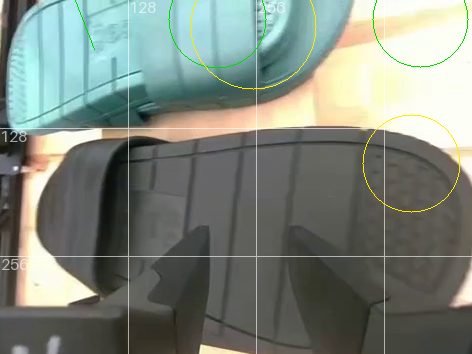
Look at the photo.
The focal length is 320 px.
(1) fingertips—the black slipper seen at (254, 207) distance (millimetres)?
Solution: 53
